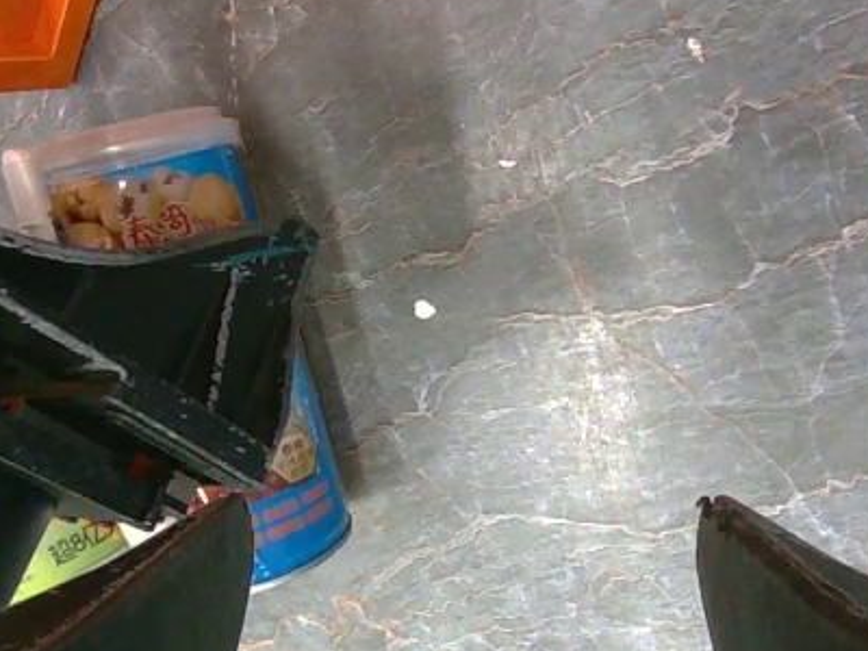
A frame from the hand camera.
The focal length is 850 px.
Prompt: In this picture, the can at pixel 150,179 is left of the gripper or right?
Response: Left.

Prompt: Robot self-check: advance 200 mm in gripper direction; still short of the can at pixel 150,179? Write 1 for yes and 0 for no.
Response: 0

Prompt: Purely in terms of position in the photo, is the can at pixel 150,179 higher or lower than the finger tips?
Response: Higher.

